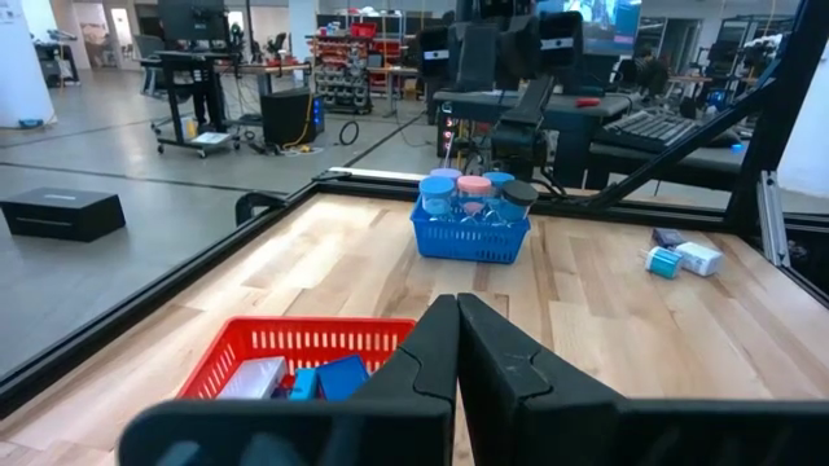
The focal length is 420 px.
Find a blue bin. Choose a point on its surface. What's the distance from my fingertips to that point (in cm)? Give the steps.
Where the fingertips would meet: at (457, 310), depth ≈ 11.0 cm
Blue bin: at (450, 240), depth ≈ 54.3 cm
Ahead = object depth - fingertip depth = 54.3 - 11.0 = 43.3 cm
Right of the fingertips ≈ 3.1 cm
Down from the fingertips ≈ -1.5 cm
Distance = √(ahead² + right² + down²) = √(43.3² + 3.1² + (-1.5)²) = 43.4 cm
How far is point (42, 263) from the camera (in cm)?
213.7
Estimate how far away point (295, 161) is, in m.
3.998
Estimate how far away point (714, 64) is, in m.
4.182
